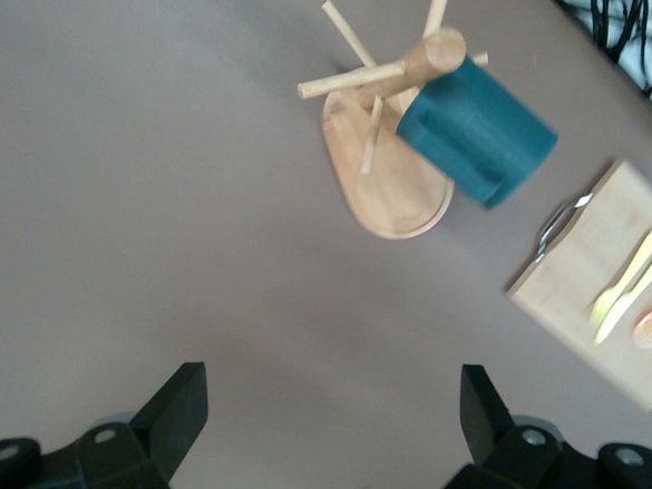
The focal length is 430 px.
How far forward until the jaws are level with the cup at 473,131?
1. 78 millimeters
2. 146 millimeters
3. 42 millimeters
2
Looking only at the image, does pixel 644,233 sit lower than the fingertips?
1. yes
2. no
2
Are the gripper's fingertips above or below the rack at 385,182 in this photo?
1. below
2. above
1
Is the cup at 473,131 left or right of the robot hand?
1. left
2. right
2
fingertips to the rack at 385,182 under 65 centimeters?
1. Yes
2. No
1
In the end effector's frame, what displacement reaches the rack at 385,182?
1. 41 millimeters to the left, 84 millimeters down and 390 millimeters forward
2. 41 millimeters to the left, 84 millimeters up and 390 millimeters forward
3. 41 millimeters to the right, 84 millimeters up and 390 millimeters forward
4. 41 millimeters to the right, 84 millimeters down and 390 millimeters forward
3
